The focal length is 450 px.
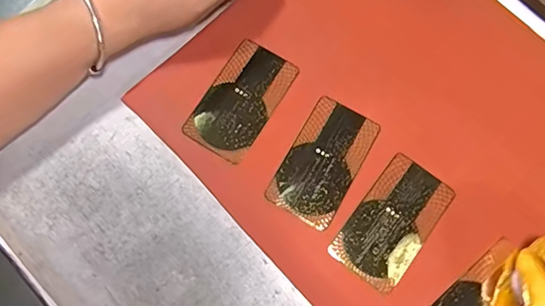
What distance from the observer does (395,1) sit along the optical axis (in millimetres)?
358

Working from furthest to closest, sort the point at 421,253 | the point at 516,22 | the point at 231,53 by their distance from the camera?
the point at 516,22 → the point at 231,53 → the point at 421,253

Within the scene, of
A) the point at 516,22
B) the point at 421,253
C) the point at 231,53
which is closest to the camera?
the point at 421,253

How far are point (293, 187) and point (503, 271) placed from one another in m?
0.15

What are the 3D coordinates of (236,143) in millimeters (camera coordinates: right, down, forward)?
(-26, -7, 313)

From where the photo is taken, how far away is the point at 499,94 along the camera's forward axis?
35.0 centimetres

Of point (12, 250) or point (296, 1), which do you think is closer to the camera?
point (12, 250)

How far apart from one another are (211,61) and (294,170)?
0.330ft

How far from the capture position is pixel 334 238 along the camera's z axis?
298 mm

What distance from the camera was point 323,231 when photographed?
0.30 m

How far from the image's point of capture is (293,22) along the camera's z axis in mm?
336

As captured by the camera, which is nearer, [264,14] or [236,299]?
[236,299]

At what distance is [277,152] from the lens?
310mm

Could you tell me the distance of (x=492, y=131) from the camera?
1.103 ft

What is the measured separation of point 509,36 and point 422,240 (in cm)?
18.9

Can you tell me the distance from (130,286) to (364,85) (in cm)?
21.4

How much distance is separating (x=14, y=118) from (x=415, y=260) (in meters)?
0.28

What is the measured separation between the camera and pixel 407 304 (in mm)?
287

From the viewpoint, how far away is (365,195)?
30.4 cm

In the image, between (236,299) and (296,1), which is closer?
(236,299)

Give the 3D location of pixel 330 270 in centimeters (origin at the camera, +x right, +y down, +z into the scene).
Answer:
(3.8, 7.8, 29.5)

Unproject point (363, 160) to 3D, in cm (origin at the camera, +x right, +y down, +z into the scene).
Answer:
(6.3, 0.5, 31.0)

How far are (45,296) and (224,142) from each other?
15.7cm
